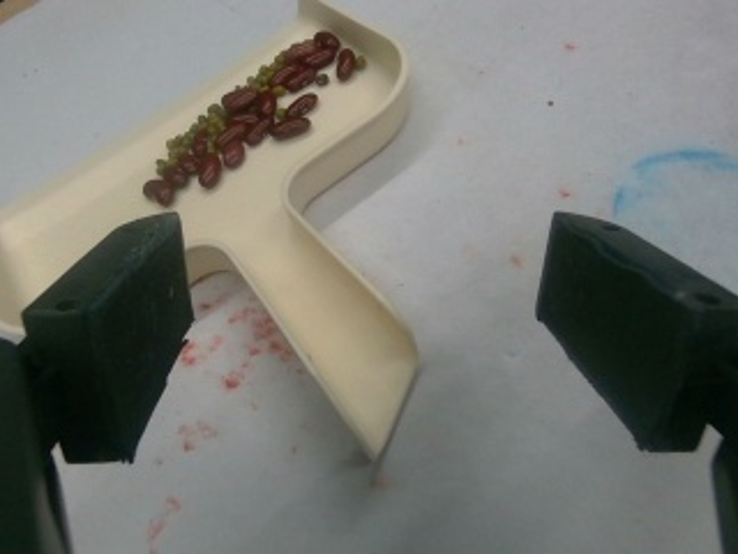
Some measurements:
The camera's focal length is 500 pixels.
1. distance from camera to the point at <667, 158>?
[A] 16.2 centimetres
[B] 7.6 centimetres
A
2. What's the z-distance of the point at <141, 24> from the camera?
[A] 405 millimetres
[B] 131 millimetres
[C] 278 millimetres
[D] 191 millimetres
C
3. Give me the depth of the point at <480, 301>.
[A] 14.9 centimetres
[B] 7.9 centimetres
A
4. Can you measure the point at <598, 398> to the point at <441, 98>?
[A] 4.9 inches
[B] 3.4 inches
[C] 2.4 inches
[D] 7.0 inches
A
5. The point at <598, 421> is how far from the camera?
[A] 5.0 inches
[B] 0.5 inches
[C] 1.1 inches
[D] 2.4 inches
A
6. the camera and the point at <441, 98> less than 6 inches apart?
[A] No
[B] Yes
A
